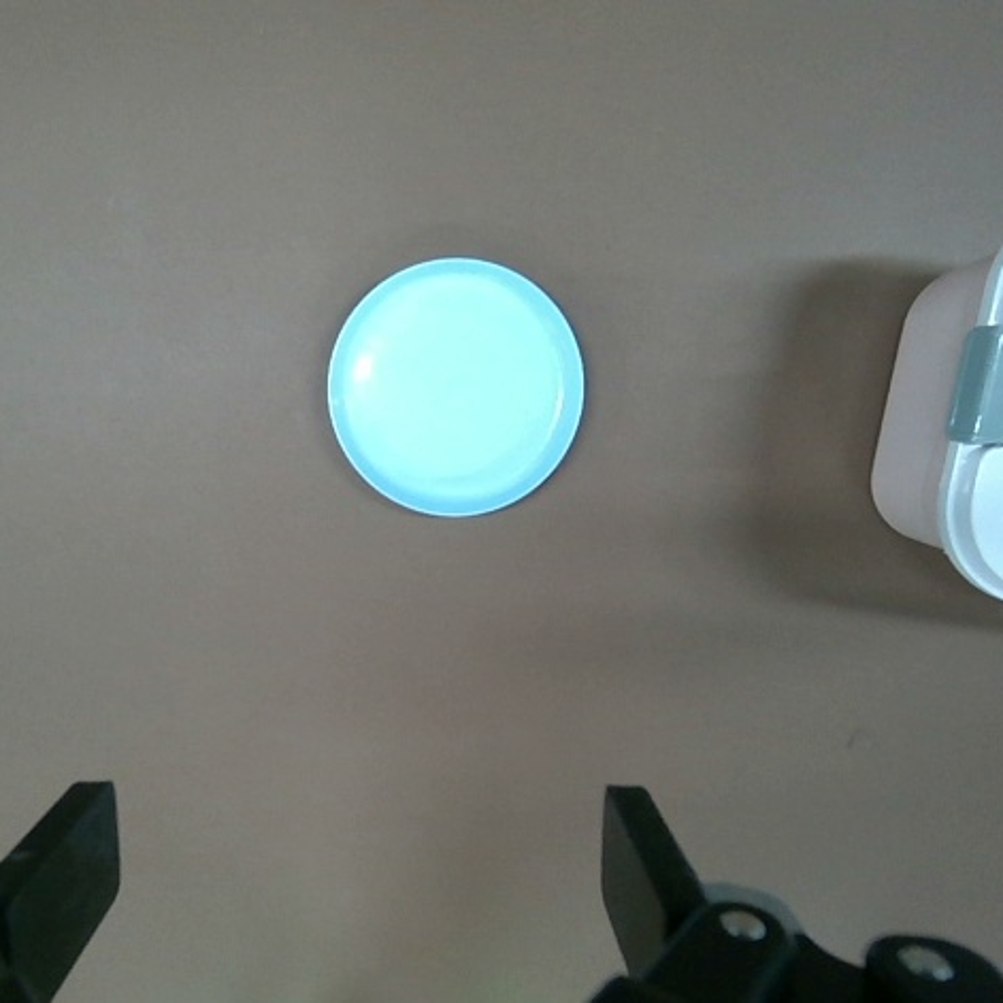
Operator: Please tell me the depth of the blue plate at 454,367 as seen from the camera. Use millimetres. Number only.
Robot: 609
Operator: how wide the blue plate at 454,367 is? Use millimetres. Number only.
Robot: 185
